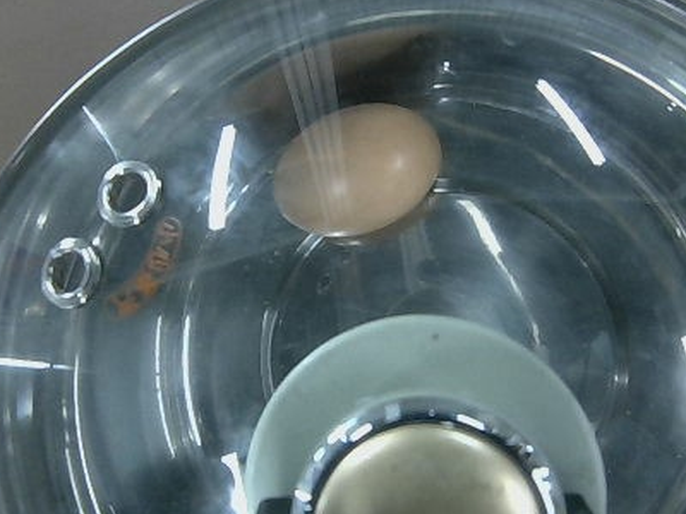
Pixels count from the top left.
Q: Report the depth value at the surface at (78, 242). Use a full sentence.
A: The photo places the surface at (78, 242) at a depth of 22.8 cm.
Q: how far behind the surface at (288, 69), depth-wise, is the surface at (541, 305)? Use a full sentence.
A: Behind the surface at (288, 69), at a greater camera distance, sits the surface at (541, 305), by 6.2 cm.
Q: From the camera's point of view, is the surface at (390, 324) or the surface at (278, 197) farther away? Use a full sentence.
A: As for the surface at (278, 197) and the surface at (390, 324), the farther away is the surface at (278, 197).
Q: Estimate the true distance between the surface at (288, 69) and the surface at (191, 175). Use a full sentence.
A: Measured in 3D, the distance from the surface at (288, 69) to the surface at (191, 175) is 4.5 cm.
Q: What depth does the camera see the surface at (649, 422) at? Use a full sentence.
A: The depth at the surface at (649, 422) is 26.9 cm.
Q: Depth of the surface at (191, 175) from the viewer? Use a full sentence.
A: The estimated depth of the surface at (191, 175) from the camera is 24.2 cm.
